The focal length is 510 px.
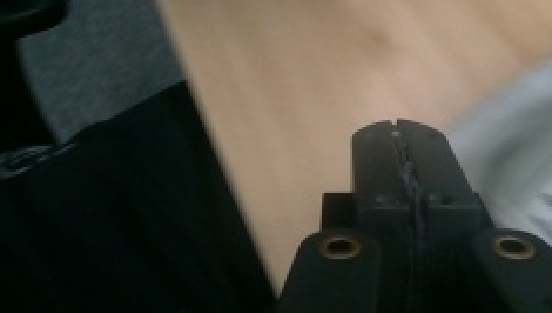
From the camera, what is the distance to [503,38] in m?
0.25

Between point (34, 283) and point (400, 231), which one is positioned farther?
point (34, 283)

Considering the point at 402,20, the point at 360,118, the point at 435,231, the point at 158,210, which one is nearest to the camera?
the point at 435,231

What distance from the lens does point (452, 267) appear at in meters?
0.08

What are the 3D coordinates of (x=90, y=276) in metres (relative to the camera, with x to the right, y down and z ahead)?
(-0.104, 0.068, 0.313)

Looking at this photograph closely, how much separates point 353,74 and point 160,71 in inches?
36.75

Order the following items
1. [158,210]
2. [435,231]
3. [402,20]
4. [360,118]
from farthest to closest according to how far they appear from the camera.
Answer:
[158,210] → [402,20] → [360,118] → [435,231]

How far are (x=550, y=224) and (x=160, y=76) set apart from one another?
1.04m

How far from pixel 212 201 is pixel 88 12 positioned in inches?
41.72

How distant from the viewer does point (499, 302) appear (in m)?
0.06

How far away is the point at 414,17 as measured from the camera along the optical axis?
0.871 feet

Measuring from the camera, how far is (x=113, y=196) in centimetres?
33.7

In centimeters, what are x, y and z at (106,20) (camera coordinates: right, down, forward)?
(-38.2, -31.5, 122.8)

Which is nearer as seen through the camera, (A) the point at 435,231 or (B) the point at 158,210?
(A) the point at 435,231

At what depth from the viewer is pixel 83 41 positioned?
1.21 meters

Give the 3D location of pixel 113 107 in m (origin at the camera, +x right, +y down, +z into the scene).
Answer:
(-0.331, -0.104, 1.120)

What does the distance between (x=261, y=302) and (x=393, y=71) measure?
0.500 feet

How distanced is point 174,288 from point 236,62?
13.7 cm

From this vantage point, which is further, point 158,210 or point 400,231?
point 158,210

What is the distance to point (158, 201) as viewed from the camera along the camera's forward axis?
13.22 inches

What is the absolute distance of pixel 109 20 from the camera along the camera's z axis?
1.23 m

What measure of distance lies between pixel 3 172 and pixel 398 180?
0.33 metres

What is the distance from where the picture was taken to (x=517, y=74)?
0.24 meters
